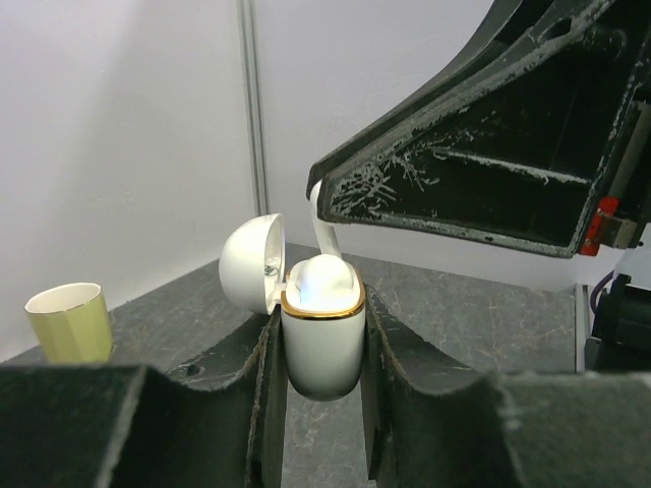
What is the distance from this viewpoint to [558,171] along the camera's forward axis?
123 mm

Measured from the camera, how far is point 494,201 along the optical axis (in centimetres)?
12.5

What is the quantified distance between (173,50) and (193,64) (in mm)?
51

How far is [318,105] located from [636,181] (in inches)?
32.36

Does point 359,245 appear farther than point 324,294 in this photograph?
Yes

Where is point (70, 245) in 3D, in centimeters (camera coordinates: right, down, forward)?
(-42.9, 0.0, 65.0)

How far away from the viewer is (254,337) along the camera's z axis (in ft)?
0.32

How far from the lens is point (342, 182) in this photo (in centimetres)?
11.3

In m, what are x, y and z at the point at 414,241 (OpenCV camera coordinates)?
(0.178, -0.009, 0.855)

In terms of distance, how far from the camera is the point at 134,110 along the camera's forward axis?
2.331ft

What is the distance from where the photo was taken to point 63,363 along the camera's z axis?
490 mm

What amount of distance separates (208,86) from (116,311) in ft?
1.61

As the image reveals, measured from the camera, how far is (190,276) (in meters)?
0.82

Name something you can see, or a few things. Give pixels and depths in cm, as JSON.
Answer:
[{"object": "white charging case", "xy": [322, 341], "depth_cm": 9.9}]

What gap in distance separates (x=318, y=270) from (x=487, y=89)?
0.228 ft

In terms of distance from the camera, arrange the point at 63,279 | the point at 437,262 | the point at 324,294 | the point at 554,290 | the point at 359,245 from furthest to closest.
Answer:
the point at 359,245 > the point at 437,262 > the point at 554,290 > the point at 63,279 > the point at 324,294

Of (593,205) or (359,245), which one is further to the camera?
(359,245)

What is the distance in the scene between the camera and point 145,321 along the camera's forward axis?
0.66m
